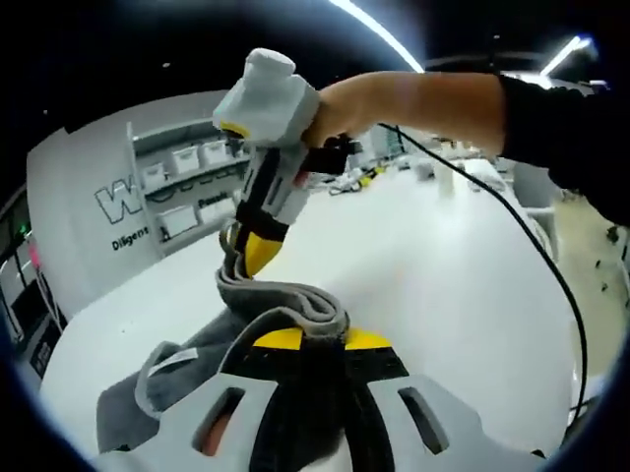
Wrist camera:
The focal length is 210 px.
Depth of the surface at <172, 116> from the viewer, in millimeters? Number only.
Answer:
1955
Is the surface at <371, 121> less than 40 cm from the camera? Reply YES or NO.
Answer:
YES
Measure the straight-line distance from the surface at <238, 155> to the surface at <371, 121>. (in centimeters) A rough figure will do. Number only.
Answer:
270
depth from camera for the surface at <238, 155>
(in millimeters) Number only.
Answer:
2468
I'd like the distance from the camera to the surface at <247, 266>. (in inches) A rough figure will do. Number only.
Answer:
7
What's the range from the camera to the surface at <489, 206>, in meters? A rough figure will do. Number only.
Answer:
0.37
